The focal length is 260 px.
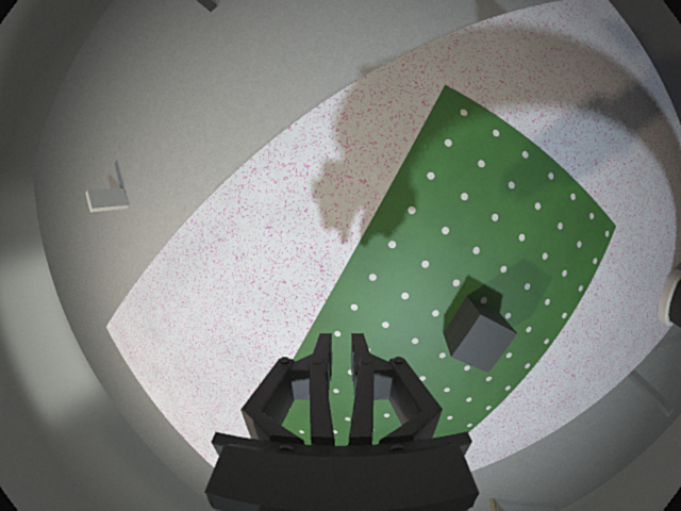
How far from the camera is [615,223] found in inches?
6.80

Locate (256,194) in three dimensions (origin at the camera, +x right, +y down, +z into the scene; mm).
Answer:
(-87, -64, 252)

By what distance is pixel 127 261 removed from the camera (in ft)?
4.861

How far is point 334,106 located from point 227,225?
0.170m

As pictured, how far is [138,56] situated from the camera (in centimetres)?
115.4

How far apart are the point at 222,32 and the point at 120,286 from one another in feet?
6.680

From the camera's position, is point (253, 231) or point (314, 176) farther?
point (253, 231)

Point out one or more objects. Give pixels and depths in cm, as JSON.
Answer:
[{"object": "block", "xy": [478, 334], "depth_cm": 18.8}]

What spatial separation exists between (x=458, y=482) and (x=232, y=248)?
0.922ft

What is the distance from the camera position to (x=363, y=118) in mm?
216

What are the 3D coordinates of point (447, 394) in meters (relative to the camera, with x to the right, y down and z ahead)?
(0.126, 0.164, 0.253)

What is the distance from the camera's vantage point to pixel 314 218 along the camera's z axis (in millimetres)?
245

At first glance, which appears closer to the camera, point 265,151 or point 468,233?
point 468,233

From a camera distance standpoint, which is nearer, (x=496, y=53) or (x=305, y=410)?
(x=496, y=53)

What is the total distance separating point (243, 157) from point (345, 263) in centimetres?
113.1

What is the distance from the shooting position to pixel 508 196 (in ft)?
0.664

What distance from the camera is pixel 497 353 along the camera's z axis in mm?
187

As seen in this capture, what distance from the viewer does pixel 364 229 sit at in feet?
0.778
